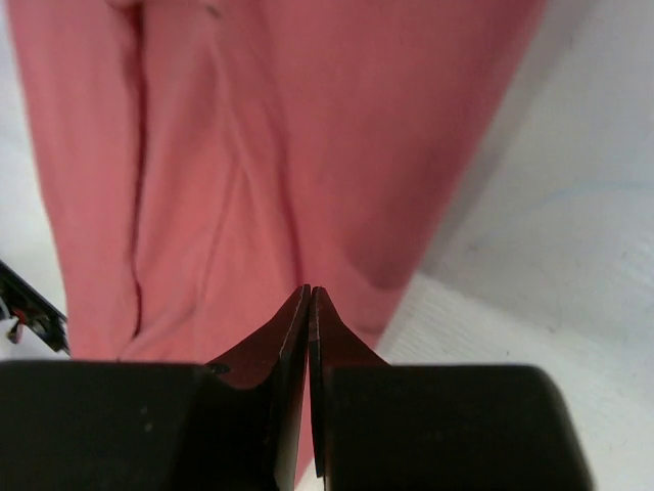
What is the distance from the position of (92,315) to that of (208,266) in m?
0.195

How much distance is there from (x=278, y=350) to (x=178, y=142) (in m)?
0.148

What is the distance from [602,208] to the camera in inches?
4.63

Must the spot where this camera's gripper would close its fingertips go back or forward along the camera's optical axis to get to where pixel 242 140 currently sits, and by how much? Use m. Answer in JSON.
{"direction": "forward", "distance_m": 0.024}

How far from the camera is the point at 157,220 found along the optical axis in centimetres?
23.5

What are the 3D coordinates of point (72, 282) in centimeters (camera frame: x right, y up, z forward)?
(-22.3, -2.7, 34.6)

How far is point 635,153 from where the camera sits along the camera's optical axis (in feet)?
0.354

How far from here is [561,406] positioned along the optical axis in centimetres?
3.4

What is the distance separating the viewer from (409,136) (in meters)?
0.135

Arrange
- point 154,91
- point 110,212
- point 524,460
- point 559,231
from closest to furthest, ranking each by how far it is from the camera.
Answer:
point 524,460, point 559,231, point 154,91, point 110,212

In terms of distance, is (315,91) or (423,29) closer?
(423,29)

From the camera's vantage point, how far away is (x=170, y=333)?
28.6 centimetres

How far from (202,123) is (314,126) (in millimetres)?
63

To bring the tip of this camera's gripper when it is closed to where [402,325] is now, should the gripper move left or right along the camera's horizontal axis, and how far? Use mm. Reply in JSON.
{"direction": "right", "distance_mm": 40}

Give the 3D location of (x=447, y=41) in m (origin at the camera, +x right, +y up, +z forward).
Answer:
(0.035, 0.061, 0.115)

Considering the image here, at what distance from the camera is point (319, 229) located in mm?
174

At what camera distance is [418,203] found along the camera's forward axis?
0.146 meters

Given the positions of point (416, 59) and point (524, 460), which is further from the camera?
point (416, 59)

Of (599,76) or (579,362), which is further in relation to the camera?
(579,362)

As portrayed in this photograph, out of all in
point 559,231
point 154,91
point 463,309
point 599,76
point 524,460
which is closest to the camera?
point 524,460

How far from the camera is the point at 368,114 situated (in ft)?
0.458

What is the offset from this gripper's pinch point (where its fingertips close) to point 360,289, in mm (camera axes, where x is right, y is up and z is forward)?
(21, 0, 28)

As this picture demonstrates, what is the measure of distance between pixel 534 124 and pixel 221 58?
0.120m

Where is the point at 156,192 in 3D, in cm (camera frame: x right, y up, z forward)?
(-9.5, 3.3, 22.3)

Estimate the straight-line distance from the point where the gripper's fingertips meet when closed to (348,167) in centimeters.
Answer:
5.1

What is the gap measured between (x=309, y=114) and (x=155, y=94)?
0.091 metres

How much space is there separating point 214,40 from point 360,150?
7.5 centimetres
